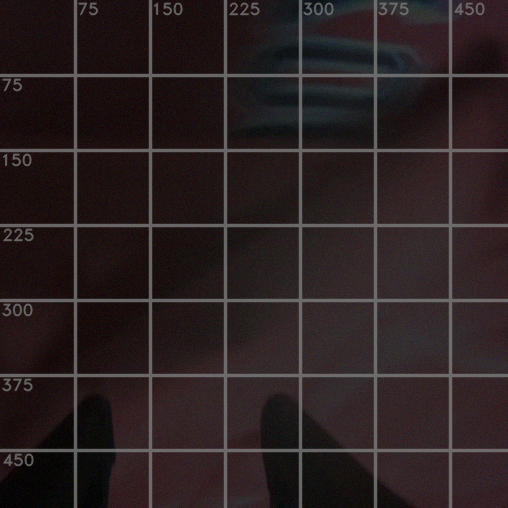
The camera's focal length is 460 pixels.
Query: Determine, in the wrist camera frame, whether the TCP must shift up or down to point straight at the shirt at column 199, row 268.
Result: up
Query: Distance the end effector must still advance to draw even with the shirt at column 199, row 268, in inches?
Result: 1.7 inches
